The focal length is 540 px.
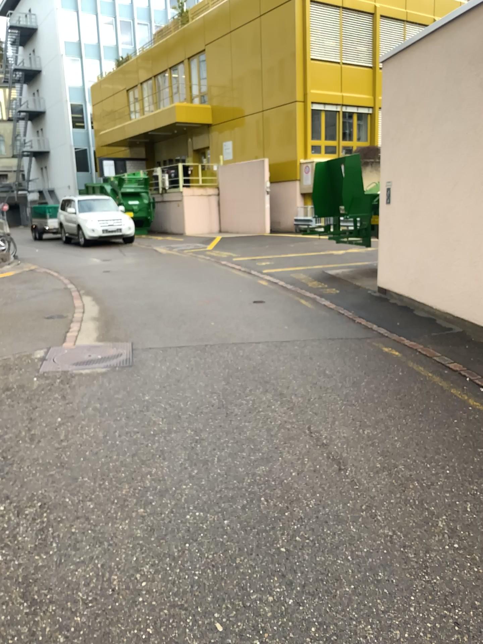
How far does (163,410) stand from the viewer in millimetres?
3945

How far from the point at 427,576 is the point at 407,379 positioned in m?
2.38

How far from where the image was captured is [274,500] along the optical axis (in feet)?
9.19

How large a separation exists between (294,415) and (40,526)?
188 cm

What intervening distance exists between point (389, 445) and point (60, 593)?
6.91 feet

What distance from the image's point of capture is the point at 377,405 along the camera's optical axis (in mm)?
4043

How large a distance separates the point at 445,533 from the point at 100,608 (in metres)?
1.58

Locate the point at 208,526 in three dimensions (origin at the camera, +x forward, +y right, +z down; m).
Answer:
(2.60, -0.15, 1.02)

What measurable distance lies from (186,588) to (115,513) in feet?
2.16

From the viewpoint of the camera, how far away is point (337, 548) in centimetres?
244

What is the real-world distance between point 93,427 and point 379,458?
189 centimetres

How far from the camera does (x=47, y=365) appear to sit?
15.9 feet

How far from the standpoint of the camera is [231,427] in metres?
3.66

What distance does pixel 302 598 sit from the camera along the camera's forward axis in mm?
2141

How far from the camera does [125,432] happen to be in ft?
11.8

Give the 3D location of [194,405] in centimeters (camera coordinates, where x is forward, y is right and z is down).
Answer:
(402, -35, 67)

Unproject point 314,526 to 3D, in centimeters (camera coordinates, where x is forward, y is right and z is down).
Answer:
(260, 36, 102)

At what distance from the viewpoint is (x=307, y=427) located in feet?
12.1
